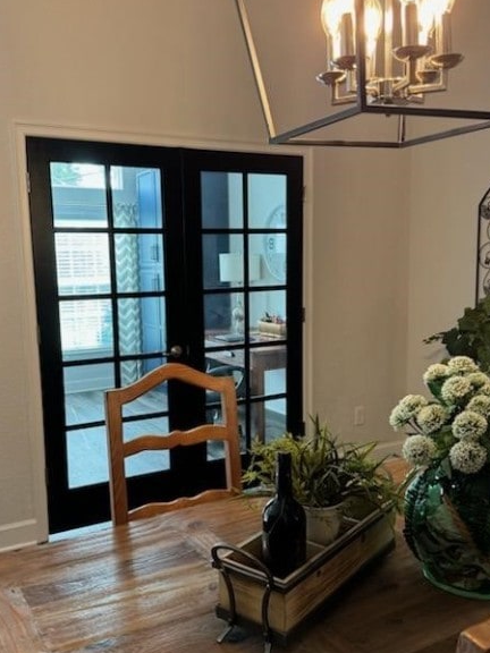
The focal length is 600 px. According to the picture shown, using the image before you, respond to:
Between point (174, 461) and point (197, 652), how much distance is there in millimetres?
2332

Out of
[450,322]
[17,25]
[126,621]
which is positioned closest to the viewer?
[126,621]

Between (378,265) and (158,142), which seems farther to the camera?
(378,265)

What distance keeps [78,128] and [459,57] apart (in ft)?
6.69

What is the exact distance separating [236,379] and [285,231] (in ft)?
2.99

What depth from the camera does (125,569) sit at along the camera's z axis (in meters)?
1.31

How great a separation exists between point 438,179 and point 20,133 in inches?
97.2

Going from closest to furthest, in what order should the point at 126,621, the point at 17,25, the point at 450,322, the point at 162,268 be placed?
the point at 126,621 < the point at 17,25 < the point at 162,268 < the point at 450,322

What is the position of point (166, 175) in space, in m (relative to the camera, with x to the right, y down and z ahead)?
(-0.42, -0.79, 3.15)

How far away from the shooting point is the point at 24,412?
2872 mm

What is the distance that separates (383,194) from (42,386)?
94.9 inches

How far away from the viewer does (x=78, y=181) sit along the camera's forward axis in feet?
9.63

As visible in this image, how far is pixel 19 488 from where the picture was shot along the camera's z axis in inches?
114

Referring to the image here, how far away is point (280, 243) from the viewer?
3.55 m

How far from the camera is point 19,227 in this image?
279 centimetres

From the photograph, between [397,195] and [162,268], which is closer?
[162,268]

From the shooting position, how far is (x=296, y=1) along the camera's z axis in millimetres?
3446

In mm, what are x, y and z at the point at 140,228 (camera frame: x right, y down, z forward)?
(-548, -510, 3113)

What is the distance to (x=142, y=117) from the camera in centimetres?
304

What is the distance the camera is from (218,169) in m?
3.30

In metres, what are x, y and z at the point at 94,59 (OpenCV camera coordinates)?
(-0.73, -1.29, 2.90)

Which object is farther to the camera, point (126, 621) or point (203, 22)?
point (203, 22)

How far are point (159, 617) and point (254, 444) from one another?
1.32ft
